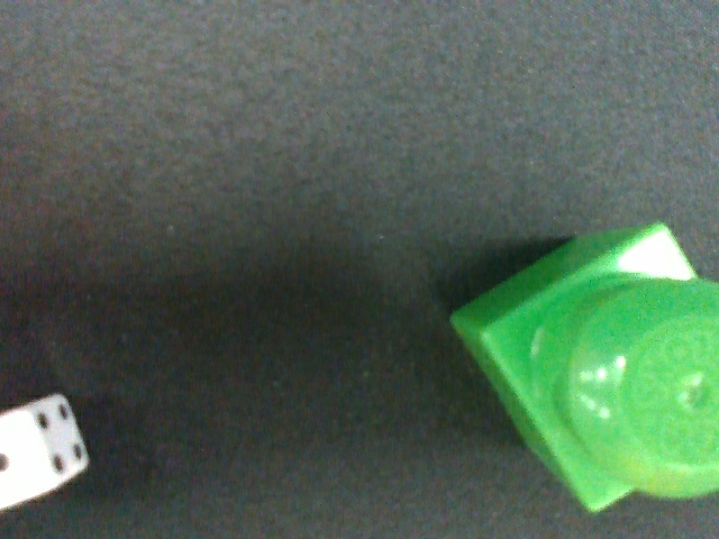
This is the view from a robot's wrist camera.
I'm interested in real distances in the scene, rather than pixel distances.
The vector from the spot at pixel (321,199) to the spot at pixel (219,222) has a length of 0.021 m.
The spot at pixel (321,199) lies at roughly 0.137 m from the camera.
The z-distance from the camera to the spot at pixel (219,222) is 0.137 m.
Between the spot at pixel (93,177) and the spot at pixel (470,468), the distance is 0.095 m.
The estimated depth of the spot at pixel (93,177) from the camera is 0.138 m.
From where the picture was taken, the spot at pixel (409,331) is about 0.136 m away.
The distance from the camera to the spot at pixel (470,468) is 0.136 m.
The camera is separated from the spot at pixel (248,501) by 0.137 m.
